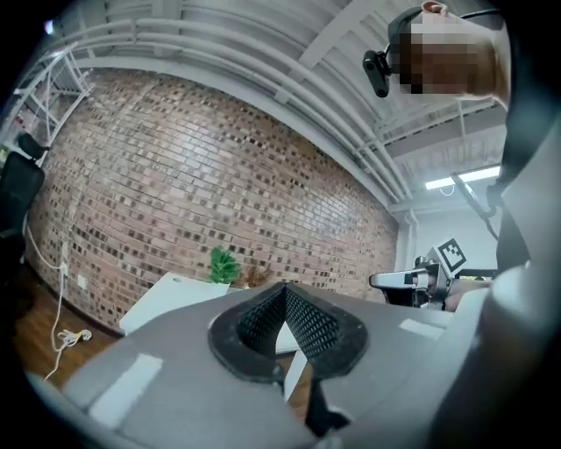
The spot at (198, 181) lies at roughly 84 cm from the camera.
Measured point to point, the spot at (198, 181) and the spot at (287, 165) are 80 cm apart.
The spot at (296, 144) lies at a distance from the spot at (262, 331) of about 151 cm.
When the spot at (287, 165) and the spot at (262, 331) are compared by distance to the camera, the closer is the spot at (262, 331).
The real-world distance between the spot at (320, 240) and the spot at (312, 260) is approximately 23 cm.
The camera's distance to the spot at (307, 207) comes out to 128 cm.
